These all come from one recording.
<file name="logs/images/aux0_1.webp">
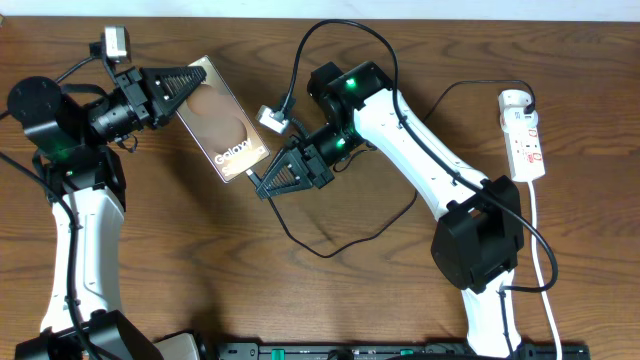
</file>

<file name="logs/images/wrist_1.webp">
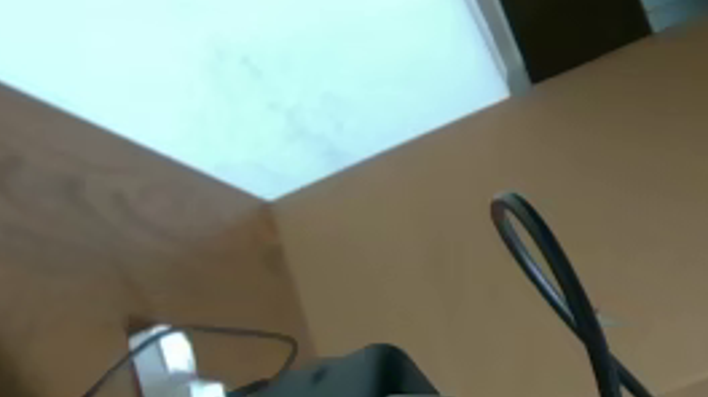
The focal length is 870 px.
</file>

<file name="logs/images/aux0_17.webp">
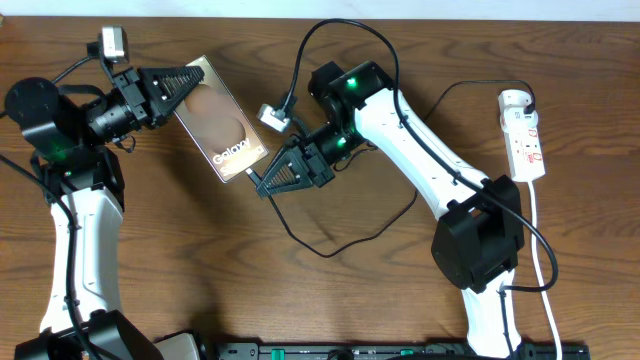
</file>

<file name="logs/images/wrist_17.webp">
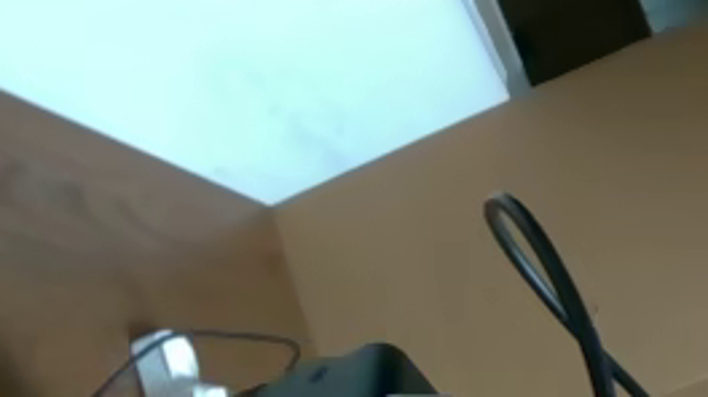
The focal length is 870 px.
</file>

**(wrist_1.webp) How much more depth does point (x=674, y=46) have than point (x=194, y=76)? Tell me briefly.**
The camera's distance to point (x=674, y=46) is greater than its distance to point (x=194, y=76) by 21.8 centimeters.

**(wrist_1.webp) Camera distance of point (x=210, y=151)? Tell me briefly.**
The z-distance from the camera to point (x=210, y=151) is 100.0 centimeters.

